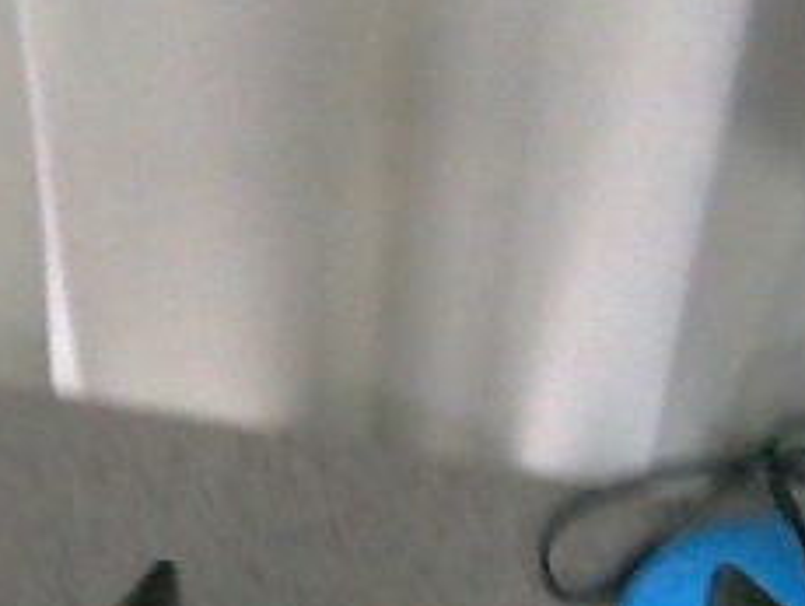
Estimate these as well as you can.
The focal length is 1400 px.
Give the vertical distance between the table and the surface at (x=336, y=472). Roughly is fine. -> around 0.00 meters
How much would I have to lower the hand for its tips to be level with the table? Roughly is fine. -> around 0.29 meters
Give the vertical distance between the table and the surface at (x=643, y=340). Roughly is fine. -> around 0.08 meters
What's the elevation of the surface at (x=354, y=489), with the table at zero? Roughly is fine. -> around 0.00 meters
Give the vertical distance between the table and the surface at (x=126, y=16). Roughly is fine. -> around 0.17 meters
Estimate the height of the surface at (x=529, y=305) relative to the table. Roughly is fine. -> around 0.06 meters
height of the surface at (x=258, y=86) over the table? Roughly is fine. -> around 0.14 meters
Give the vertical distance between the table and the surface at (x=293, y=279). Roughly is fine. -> around 0.06 meters
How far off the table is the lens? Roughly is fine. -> around 0.37 meters
